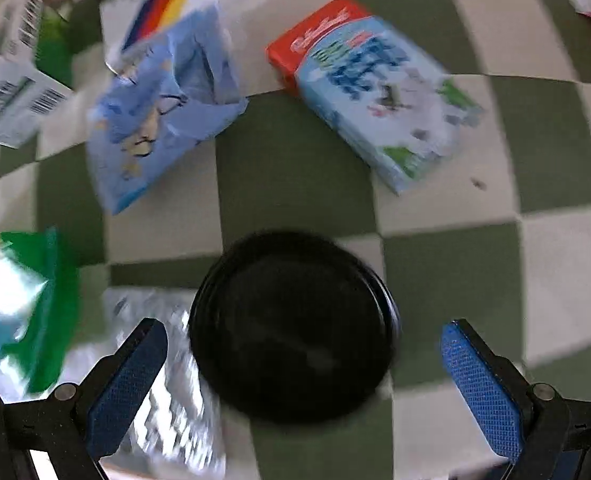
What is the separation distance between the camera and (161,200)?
0.520ft

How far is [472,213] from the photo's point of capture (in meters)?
0.139

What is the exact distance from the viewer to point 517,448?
5.1 centimetres

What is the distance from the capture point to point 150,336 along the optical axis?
101mm

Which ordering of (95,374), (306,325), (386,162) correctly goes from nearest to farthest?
(95,374) < (386,162) < (306,325)

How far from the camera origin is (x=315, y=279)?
0.145m

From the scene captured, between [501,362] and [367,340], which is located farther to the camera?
[367,340]

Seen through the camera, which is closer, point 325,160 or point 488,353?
point 488,353

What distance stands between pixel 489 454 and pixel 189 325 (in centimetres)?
18.4

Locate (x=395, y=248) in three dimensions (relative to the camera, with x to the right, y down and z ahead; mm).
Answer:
(45, 4, 144)

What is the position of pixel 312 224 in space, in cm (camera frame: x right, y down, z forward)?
(0.8, -0.7, 14.8)

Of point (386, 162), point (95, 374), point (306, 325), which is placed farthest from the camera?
point (306, 325)

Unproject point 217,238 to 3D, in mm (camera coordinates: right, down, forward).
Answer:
(-37, -1, 154)

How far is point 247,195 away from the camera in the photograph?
15.2cm

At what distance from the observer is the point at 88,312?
0.164 m

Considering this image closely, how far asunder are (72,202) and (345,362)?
0.181m

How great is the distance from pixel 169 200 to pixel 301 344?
0.096 m

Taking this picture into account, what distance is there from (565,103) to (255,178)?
0.610ft

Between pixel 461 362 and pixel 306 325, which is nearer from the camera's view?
pixel 461 362

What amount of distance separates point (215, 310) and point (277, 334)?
0.031m

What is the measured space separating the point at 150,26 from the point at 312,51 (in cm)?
11.7

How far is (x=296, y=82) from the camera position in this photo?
0.133 metres

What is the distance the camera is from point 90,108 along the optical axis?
0.551 feet
